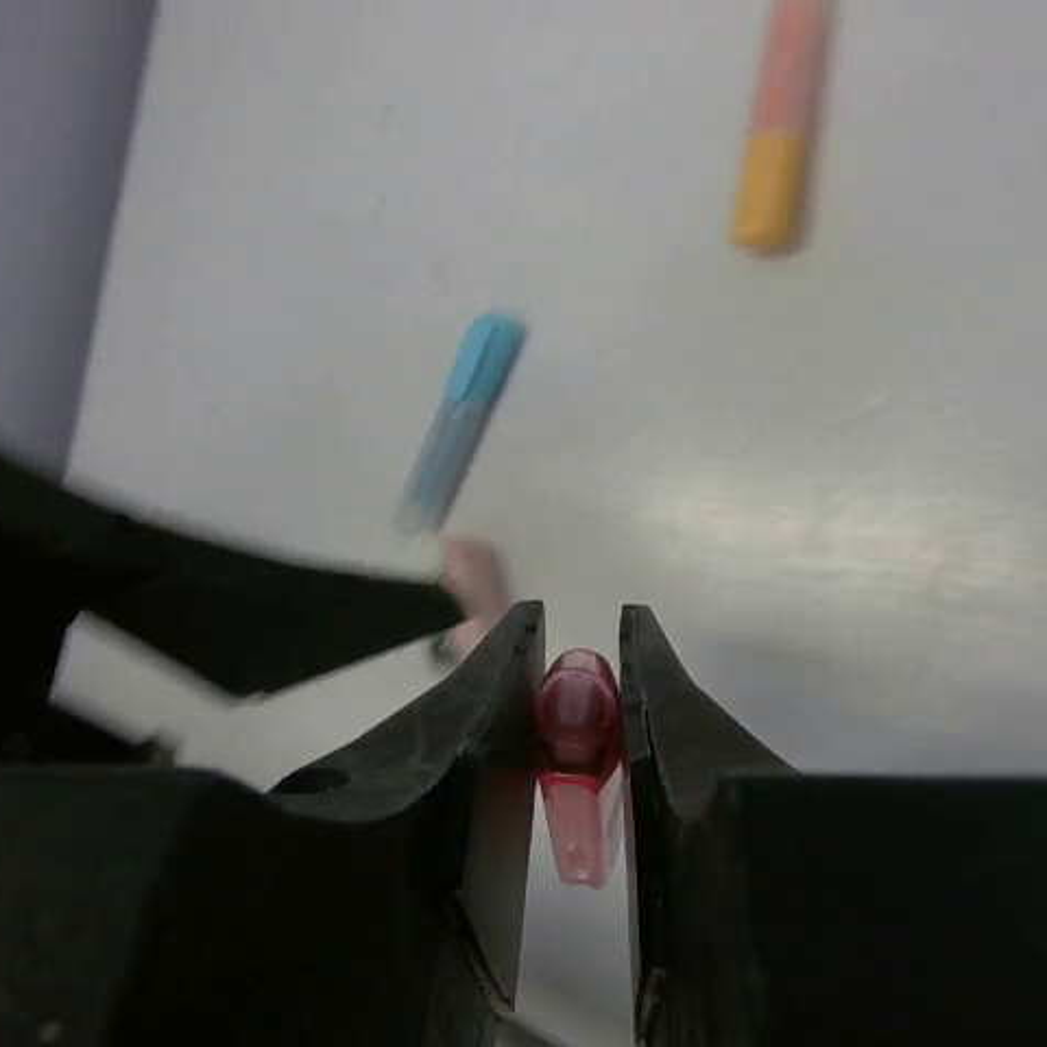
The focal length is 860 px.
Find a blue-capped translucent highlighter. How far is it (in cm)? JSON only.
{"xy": [491, 343], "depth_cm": 40.3}
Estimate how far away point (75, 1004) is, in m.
0.029
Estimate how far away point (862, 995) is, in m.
0.029
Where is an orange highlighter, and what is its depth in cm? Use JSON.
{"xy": [792, 64], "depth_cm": 33.8}
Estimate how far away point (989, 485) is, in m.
0.289
